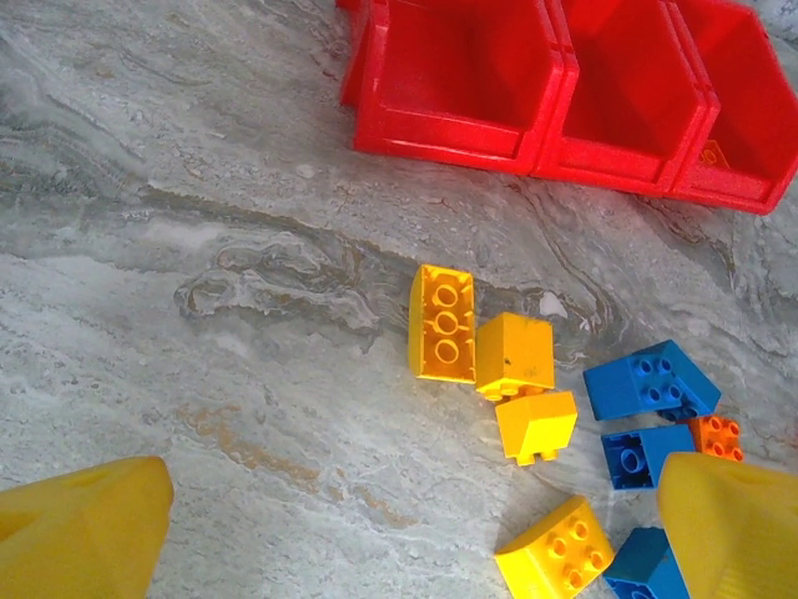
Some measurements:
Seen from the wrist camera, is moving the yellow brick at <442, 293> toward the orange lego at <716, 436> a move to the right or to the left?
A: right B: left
A
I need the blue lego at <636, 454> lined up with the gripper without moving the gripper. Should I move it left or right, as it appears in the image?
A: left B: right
A
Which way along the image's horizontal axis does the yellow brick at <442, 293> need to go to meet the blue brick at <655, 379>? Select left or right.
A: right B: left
A
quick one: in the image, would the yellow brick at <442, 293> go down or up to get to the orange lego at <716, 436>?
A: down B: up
A
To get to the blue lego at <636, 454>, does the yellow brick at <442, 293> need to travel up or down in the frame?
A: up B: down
B
